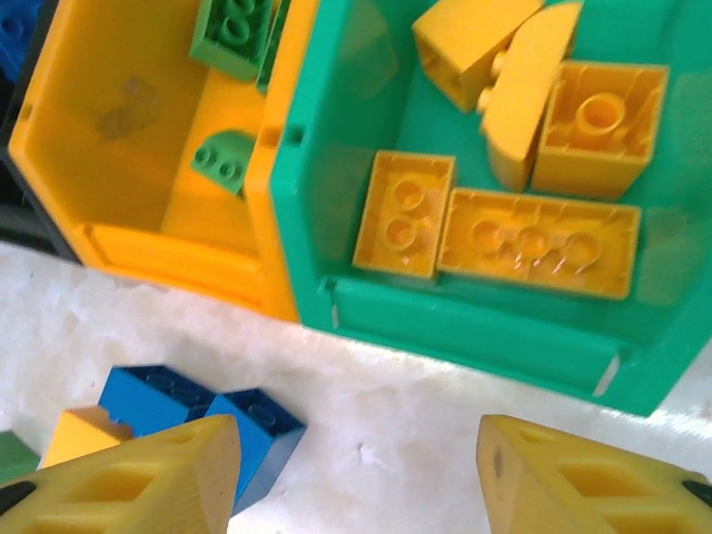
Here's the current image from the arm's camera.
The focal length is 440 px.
Let me check the distance from the green bin at column 467, row 328 to the spot at column 191, row 224. A string stretched from the green bin at column 467, row 328 to the spot at column 191, row 224 would measure 0.160 m.
the depth at the green bin at column 467, row 328? From where the picture was taken, the green bin at column 467, row 328 is about 0.142 m away.
How distant is the spot at column 545, row 303 from the spot at column 86, row 32? Going straight from the spot at column 86, row 32 to the spot at column 545, row 303 covers 0.219 m.
